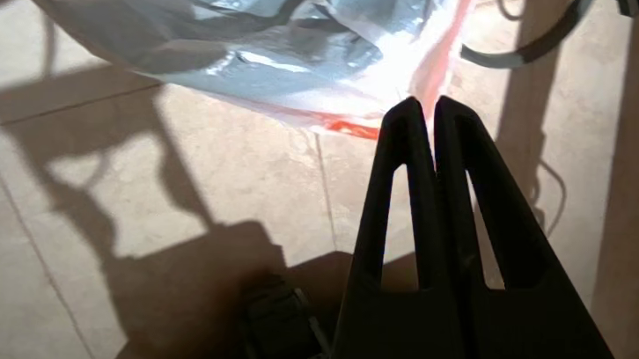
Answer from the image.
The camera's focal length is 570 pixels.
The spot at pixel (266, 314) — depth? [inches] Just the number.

25.7

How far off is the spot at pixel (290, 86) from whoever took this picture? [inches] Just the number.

12.0

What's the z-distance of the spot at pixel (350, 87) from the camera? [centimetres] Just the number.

31.9

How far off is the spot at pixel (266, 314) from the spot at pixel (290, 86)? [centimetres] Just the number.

40.1

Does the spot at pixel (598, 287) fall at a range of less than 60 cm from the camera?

no

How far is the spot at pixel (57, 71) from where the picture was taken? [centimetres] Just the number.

54.2

